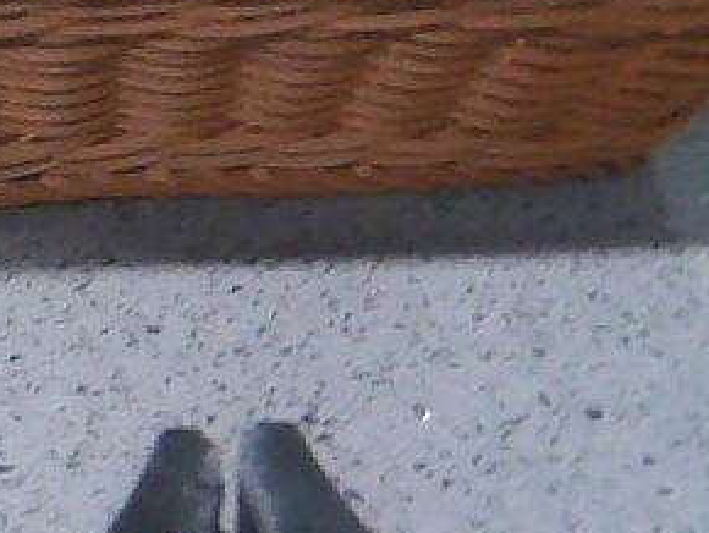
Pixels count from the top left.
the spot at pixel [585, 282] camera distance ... 225 mm
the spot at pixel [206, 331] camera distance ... 207 mm
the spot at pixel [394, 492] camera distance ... 182 mm
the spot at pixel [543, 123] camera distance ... 226 mm
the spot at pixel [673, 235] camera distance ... 239 mm
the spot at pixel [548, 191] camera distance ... 247 mm
